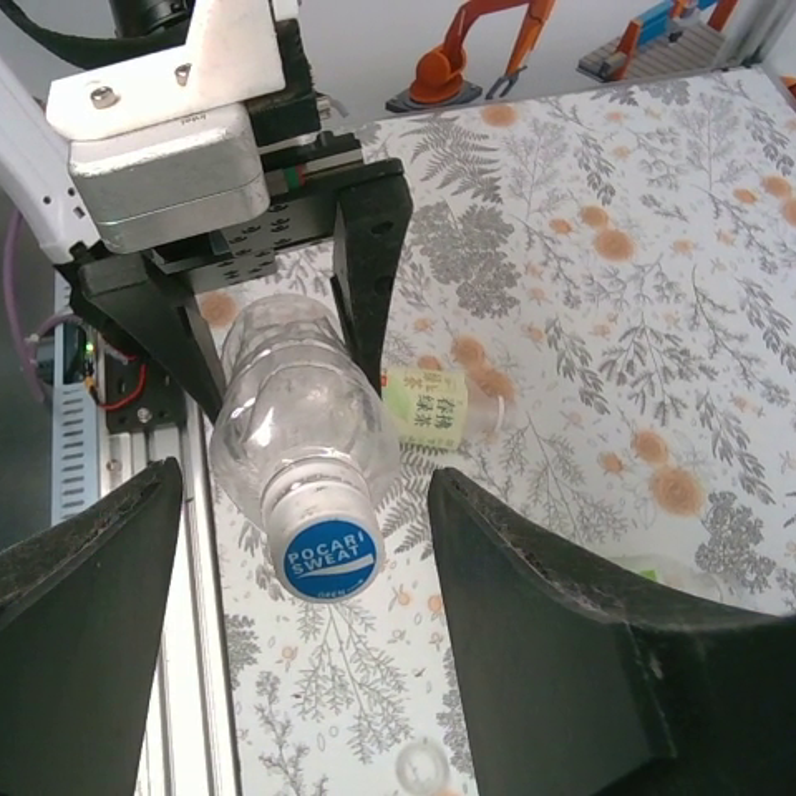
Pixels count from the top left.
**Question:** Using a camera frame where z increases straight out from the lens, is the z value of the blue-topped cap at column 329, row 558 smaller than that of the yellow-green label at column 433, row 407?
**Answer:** Yes

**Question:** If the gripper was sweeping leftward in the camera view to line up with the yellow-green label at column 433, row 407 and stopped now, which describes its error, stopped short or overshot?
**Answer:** Overshot

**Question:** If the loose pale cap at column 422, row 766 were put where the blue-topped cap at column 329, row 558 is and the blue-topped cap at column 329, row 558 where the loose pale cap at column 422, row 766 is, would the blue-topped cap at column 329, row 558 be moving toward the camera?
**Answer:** No

